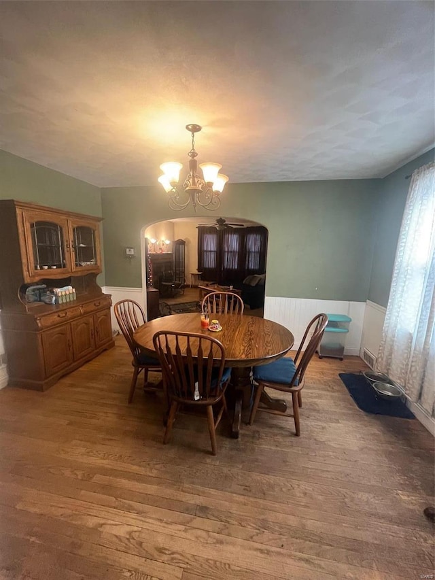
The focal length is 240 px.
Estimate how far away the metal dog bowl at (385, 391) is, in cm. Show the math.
Opposite edges: (372, 386), (402, 394)
True span ≈ 32.6 cm
Apparent span = √((402 - 372)² + (394 - 386)²) = 31 px
Depth = focal length · true span / apparent span = 240 · 32.6 / 31 = 252.4 cm
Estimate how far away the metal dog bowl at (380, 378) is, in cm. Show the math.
Opposite edges: (362, 372), (393, 385)
True span ≈ 38.4 cm
Apparent span = √((393 - 362)² + (385 - 372)²) = 34 px
Depth = focal length · true span / apparent span = 240 · 38.4 / 34 = 271.1 cm
